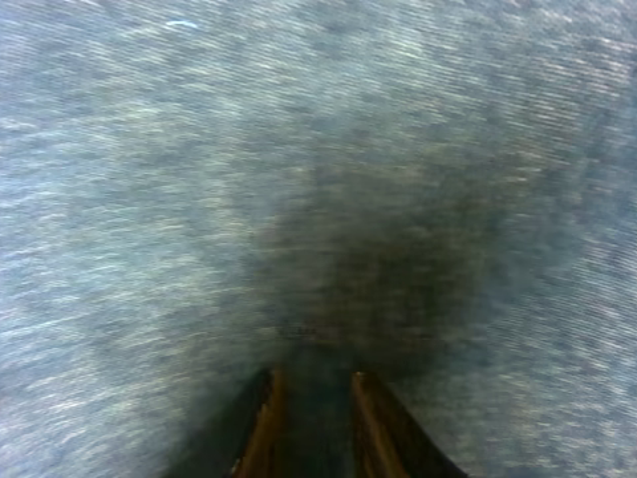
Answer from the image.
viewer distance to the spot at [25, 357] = 3.7 inches
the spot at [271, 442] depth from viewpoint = 3.2 inches
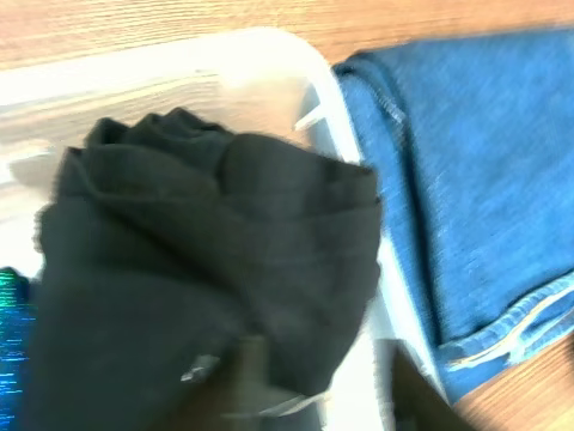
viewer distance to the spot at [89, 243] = 5.7 inches
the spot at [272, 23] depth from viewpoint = 11.2 inches
